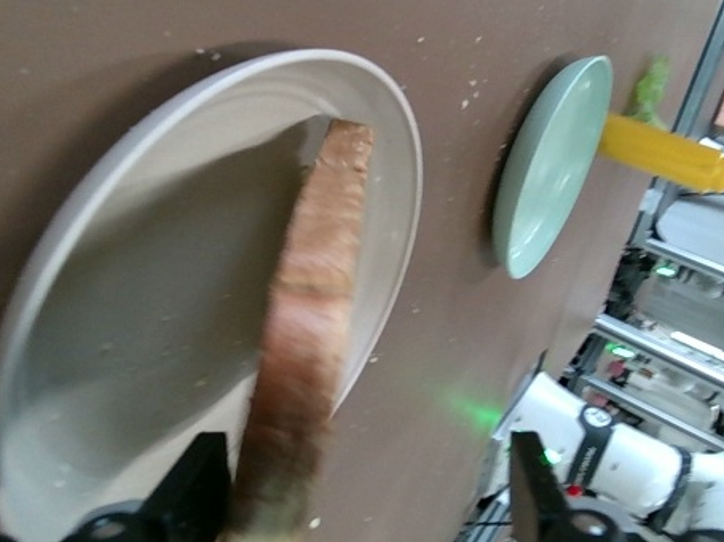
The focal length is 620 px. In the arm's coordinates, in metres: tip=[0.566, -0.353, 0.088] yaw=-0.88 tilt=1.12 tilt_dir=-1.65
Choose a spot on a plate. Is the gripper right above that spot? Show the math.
Plate: at (134, 297)
Where the gripper would land: (148, 312)
Gap right in the image ≈ -0.002 m
Gap up in the image ≈ 0.009 m
Image right, in the arm's axes = (cos(yaw), sin(yaw)) = (cos(-0.88), sin(-0.88)) = (0.637, -0.771)
Image up, in the arm's axes = (-sin(yaw), cos(yaw)) = (0.771, 0.637)
Move = gap right * image right + gap up * image up = -0.002 * (0.637, -0.771) + 0.009 * (0.771, 0.637) = (0.006, 0.007) m
New position = tip + move = (0.566, -0.353) + (0.006, 0.007) = (0.572, -0.346) m
Length of the move = sqrt(0.006^2 + 0.007^2) = 0.009 m
Lined up (within 0.02 m)? 0.009 < 0.02, so yes
